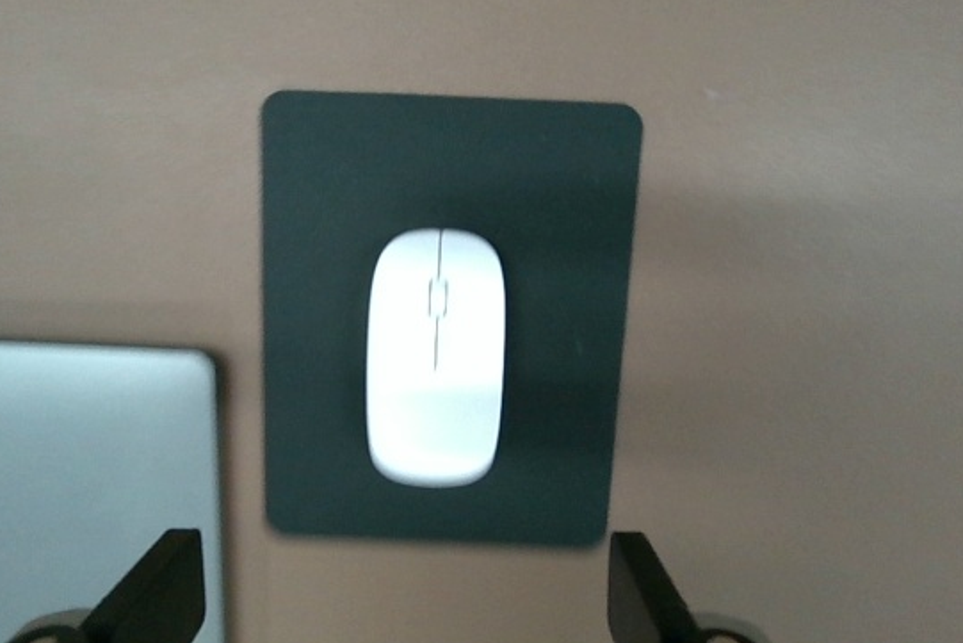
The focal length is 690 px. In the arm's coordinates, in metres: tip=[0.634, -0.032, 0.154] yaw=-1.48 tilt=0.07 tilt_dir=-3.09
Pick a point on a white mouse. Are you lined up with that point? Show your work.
White mouse: at (436, 355)
Spot straight below the gripper: (425, 403)
Gap right in the image ≈ 0.005 m
Gap up in the image ≈ 0.022 m
Image right, in the arm's axes = (cos(yaw), sin(yaw)) = (cos(-1.48), sin(-1.48)) = (0.091, -0.996)
Image up, in the arm's axes = (-sin(yaw), cos(yaw)) = (0.996, 0.091)
Move = gap right × image right + gap up × image up = 0.005 × (0.091, -0.996) + 0.022 × (0.996, 0.091) = (0.022, -0.003) m
Target = tip + move = (0.634, -0.032) + (0.022, -0.003) = (0.656, -0.035) m
Length of the move = √(0.022² + (-0.003)²) = 0.022 m
Lined up (within 0.02 m)? 0.022 ≥ 0.02, so no
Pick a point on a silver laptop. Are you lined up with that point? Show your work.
Silver laptop: at (36, 444)
Spot straight below the gripper: (425, 403)
Gap right in the image ≈ -0.178 m
Gap up in the image ≈ -0.019 m
Image right, in the arm's axes = (cos(yaw), sin(yaw)) = (cos(-1.48), sin(-1.48)) = (0.091, -0.996)
Image up, in the arm's axes = (-sin(yaw), cos(yaw)) = (0.996, 0.091)
Move = gap right × image right + gap up × image up = -0.178 × (0.091, -0.996) + (-0.019) × (0.996, 0.091) = (-0.035, 0.176) m
Target = tip + move = (0.634, -0.032) + (-0.035, 0.176) = (0.599, 0.144) m
Length of the move = √((-0.035)² + 0.176²) = 0.179 m
Lined up (within 0.02 m)? 0.179 ≥ 0.02, so no
